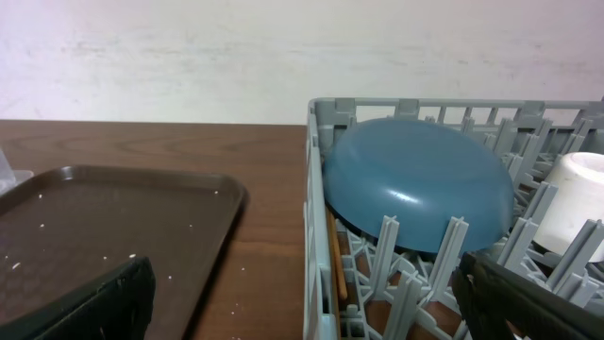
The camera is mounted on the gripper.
From the fingertips, the distance to the white cup comes to 31 centimeters.
From the fingertips, the distance to the brown tray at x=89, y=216 comes to 37 centimeters.
From the fingertips, the distance to the light-blue bowl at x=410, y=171 comes to 21 centimeters.
